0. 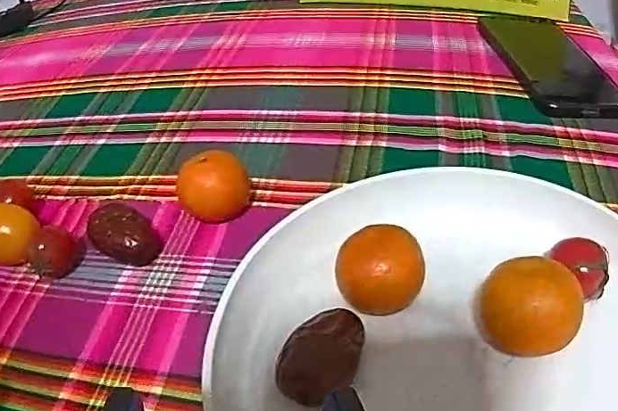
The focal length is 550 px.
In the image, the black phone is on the right.
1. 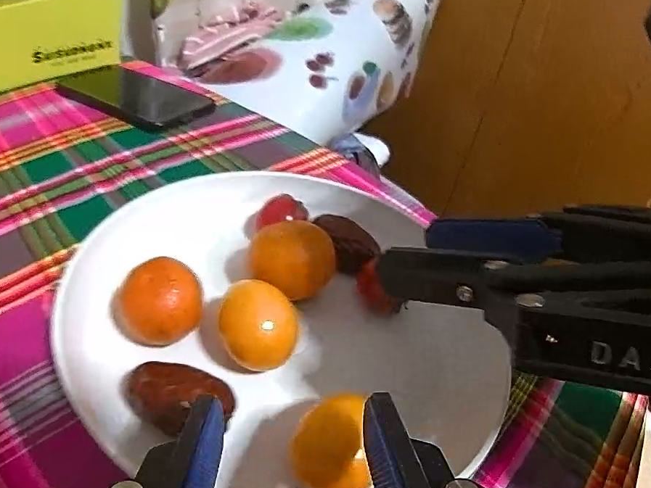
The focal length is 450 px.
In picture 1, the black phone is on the left.
